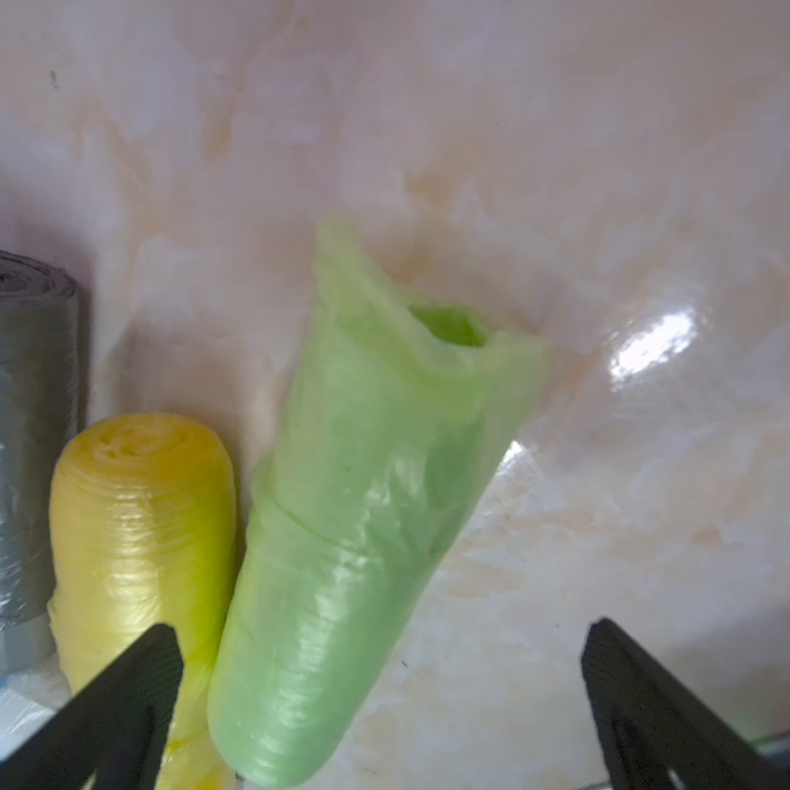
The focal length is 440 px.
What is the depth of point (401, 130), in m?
0.106
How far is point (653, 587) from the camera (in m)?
0.134
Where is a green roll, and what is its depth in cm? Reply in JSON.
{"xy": [411, 396], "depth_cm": 7.8}
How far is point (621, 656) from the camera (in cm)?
8.2
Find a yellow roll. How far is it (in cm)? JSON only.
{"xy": [144, 473], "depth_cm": 11.6}
